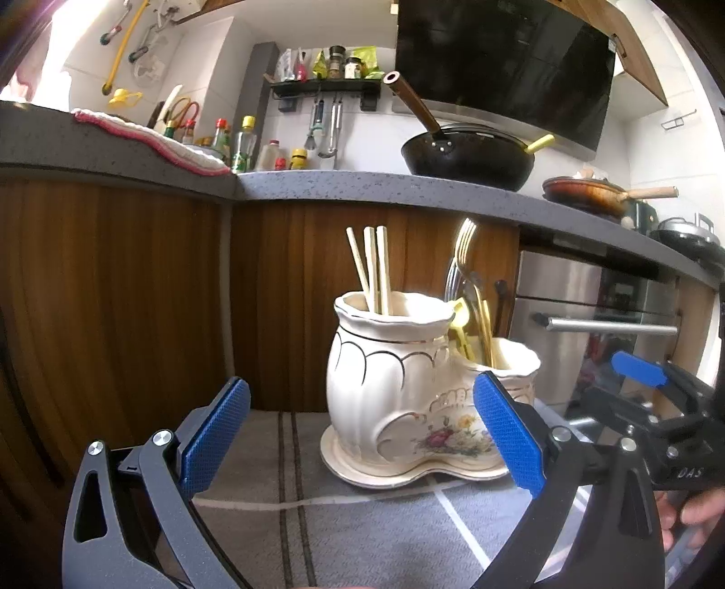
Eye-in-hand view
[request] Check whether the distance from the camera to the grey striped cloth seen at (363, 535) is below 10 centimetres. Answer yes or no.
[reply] no
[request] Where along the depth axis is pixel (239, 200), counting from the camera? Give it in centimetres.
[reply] 37.9 centimetres
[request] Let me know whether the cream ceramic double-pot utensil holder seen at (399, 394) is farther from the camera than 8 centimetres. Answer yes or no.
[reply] yes
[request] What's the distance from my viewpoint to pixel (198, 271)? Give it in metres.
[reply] 0.353 metres
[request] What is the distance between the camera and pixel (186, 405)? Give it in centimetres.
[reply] 32.2 centimetres
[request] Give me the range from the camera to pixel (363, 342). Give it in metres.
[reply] 0.174 metres
